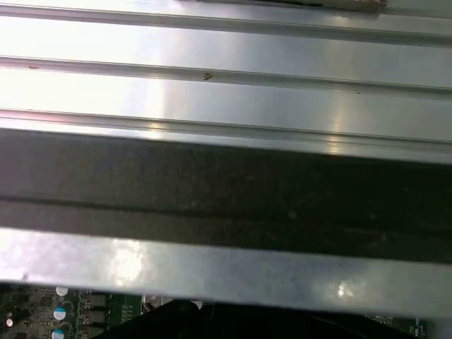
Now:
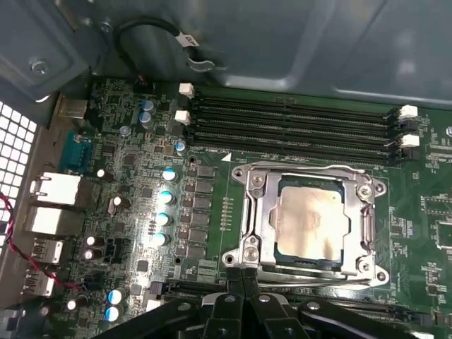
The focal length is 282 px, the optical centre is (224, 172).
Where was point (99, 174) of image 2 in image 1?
out of view
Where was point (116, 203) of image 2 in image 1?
[8, 324]
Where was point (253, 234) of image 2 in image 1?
out of view
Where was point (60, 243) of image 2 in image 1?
out of view
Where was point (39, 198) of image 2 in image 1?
out of view
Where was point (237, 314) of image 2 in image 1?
on the gripper
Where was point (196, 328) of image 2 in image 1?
out of view
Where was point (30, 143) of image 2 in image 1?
out of view
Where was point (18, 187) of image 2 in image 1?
out of view
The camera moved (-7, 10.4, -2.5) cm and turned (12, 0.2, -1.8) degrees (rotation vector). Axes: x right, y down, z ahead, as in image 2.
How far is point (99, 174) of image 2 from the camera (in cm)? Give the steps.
Match in image 1: out of view, so can't triangulate
Estimated depth: about 17.6 cm
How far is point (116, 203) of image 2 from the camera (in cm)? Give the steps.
Match in image 1: (8, 324)
Lens distortion: small
With the camera's turn undone = (8, 324) rotated by (-12, -0.2, 1.8) degrees = (-33, 403)
Shift in y = 403 - 203 = 200 px
Pixels from centre = 403 - 172 = 231 px
Depth = (focal length * move down - pixels from centre * move ahead) / shift = (282 * 10.4 - 231 * (-2.5)) / 200 = (2932.8 - (-577.5)) / 200 = 3510.3 / 200 = 17.6 cm
